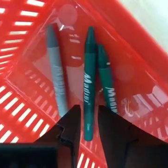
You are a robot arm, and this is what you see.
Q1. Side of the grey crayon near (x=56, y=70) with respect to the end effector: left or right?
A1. Left

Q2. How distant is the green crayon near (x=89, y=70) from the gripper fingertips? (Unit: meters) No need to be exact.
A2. Approximately 0.03 m

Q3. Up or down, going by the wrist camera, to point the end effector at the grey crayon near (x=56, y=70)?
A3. Up

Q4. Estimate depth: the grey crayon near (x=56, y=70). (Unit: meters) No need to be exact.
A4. Approximately 0.10 m

